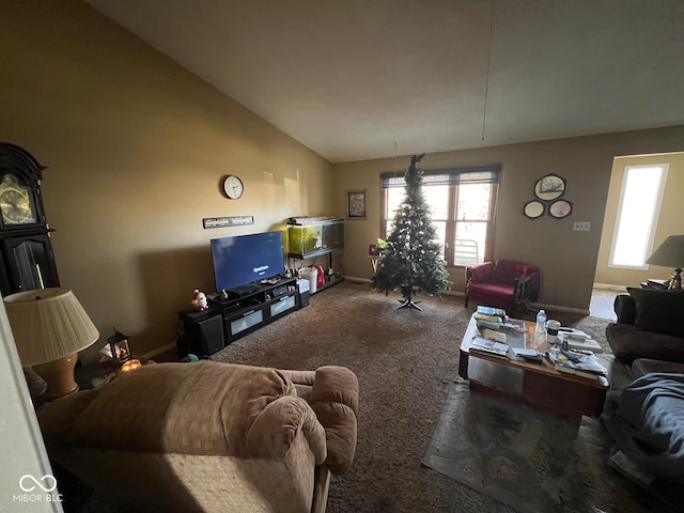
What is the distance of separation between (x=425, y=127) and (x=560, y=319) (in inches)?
120

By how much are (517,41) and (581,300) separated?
3.32 meters

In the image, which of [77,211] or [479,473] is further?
[77,211]

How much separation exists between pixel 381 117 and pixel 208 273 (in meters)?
2.87

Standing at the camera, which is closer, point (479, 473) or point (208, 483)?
point (208, 483)

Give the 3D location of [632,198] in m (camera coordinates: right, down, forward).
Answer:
(4.59, -0.92, 4.17)

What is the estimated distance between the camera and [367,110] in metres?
3.22

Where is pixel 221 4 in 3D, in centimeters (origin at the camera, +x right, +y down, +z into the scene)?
(-91, -189, 199)

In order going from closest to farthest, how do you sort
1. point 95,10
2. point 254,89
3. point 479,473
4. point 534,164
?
1. point 479,473
2. point 95,10
3. point 254,89
4. point 534,164

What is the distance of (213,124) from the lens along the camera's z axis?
9.89 feet

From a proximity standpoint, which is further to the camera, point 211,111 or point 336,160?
point 336,160

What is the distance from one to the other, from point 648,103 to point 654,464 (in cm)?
322

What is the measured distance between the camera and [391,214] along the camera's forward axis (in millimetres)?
4840

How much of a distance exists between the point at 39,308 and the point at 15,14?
87.9 inches

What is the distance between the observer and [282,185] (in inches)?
160

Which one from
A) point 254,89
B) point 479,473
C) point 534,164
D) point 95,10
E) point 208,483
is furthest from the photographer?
point 534,164

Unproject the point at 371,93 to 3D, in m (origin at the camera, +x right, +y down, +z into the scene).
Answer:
(0.32, -1.78, 2.88)

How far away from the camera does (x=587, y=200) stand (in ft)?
11.2

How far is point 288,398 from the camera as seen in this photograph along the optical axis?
2.52 feet

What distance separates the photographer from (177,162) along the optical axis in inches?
108

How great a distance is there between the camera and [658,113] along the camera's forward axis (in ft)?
9.06

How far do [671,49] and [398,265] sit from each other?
9.80 ft

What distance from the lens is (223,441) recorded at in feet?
2.15
